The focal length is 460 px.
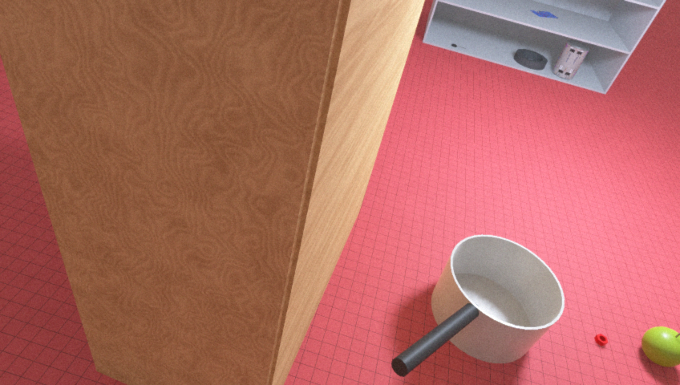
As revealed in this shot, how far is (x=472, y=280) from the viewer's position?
77.7 centimetres

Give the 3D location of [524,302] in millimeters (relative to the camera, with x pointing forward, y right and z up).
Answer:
(751, 301, -181)

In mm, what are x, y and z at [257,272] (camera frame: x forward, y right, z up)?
(340, -62, -59)

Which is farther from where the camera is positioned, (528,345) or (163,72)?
(528,345)

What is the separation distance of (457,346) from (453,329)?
0.406 feet

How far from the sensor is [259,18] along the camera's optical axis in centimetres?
22.1

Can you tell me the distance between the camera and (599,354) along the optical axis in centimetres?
71.7

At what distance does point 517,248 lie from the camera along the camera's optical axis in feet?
2.397

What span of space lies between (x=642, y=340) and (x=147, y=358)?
0.728m

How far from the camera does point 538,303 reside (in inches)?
28.30

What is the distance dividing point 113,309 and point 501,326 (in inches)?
18.46

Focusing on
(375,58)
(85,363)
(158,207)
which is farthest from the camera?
(85,363)

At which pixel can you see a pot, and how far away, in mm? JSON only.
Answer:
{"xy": [496, 291], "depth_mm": 768}

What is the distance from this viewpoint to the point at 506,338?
62.3 cm

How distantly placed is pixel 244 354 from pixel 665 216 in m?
1.045

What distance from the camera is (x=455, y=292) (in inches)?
25.47

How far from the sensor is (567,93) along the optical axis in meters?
1.469
